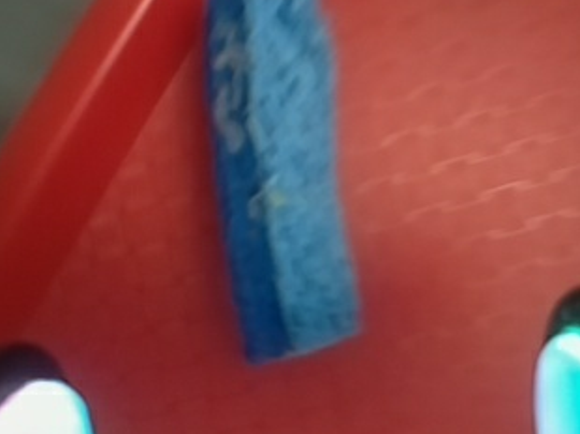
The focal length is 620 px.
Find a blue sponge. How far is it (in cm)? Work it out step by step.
Position in the image: (270, 60)
Endpoints: (217, 169), (334, 157)
Apparent size = sqrt((334 - 217)**2 + (169 - 157)**2) = 118 px
True size ~ 2.1 cm
Distance from the camera = focal length * true size / apparent size = 620 * 2.1 / 118 = 11.0 cm
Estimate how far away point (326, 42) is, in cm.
11.2
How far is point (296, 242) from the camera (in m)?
0.105
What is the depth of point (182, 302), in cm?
13.0
